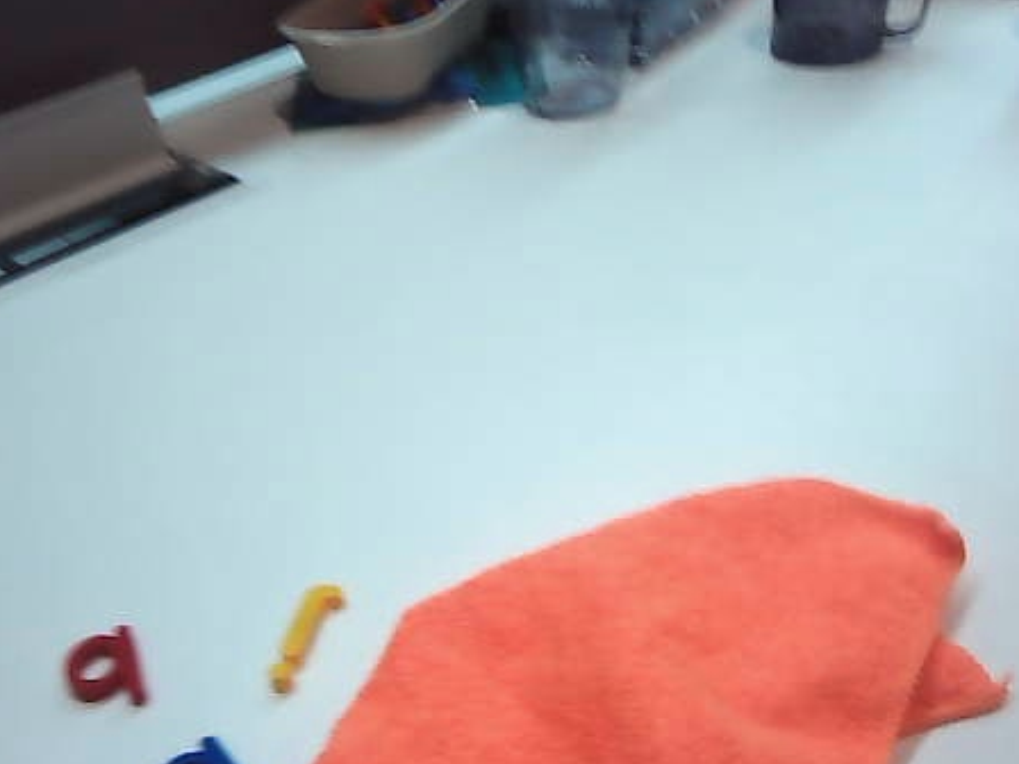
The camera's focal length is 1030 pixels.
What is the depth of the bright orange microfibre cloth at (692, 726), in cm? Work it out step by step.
True size ≈ 16.5 cm
Edge pixels: (337, 726), (931, 726)
Size in pixels = 931 - 337 = 594 px
Depth = focal length × true size / size in pixels = 1030 × 16.5 / 594 = 28.6 cm
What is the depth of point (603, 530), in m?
0.34
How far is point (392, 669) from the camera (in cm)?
30.4
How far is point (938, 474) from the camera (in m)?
0.37
